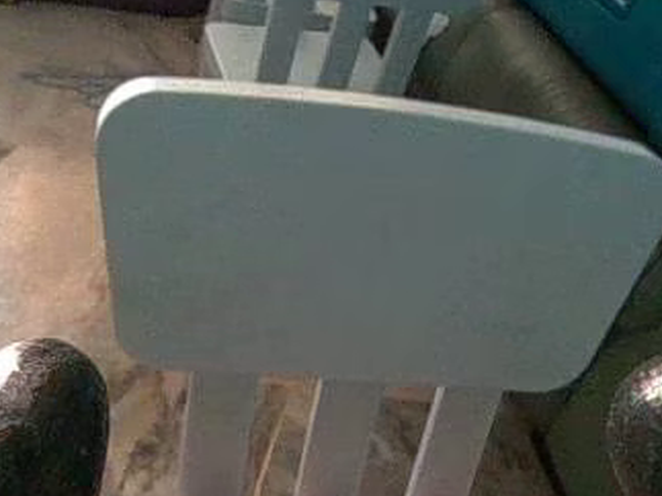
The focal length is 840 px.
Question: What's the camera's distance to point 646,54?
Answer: 0.957 meters.

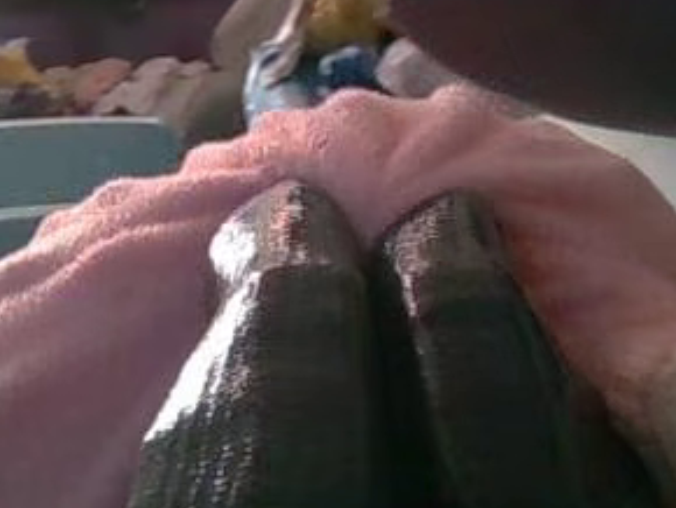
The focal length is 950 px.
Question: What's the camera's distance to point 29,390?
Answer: 0.096 meters.

